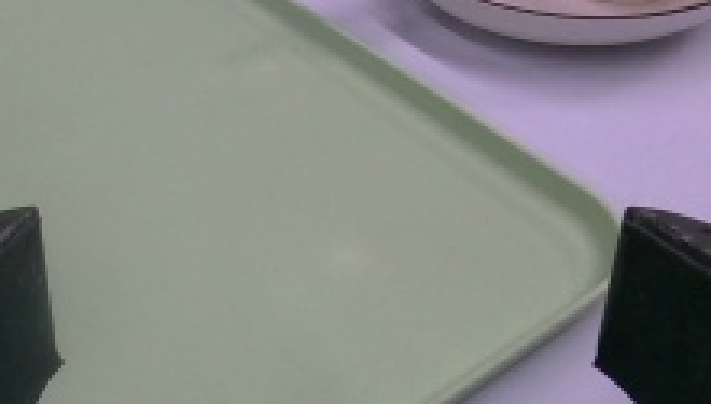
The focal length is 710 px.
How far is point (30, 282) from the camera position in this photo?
91mm

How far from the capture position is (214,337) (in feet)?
0.707

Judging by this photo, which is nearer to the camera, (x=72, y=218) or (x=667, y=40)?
(x=72, y=218)

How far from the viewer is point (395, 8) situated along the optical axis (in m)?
0.389

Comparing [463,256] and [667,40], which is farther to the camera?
[667,40]

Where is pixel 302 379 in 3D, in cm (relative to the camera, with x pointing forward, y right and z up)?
(20.5, -1.6, -5.3)

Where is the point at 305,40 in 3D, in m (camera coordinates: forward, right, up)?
(0.351, -0.025, 0.078)

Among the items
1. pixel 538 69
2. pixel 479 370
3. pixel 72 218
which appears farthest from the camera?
pixel 538 69

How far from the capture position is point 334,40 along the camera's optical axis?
0.340 meters

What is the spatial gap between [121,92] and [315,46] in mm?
94

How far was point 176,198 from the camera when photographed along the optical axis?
265 mm

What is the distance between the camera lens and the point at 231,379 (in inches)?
8.03

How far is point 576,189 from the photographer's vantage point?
0.258m

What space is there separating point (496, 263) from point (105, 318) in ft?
0.431

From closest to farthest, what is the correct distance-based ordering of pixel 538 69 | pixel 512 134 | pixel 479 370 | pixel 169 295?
1. pixel 479 370
2. pixel 169 295
3. pixel 512 134
4. pixel 538 69

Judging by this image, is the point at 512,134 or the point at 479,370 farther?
the point at 512,134

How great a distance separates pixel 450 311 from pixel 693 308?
14.3cm

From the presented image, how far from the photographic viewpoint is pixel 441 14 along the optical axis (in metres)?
0.382

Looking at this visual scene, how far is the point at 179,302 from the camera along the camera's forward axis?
227 millimetres

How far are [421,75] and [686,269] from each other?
261mm

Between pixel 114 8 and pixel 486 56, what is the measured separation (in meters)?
0.198

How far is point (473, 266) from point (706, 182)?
104mm

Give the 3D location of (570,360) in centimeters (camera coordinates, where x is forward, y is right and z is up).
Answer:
(21.5, 6.4, -4.8)
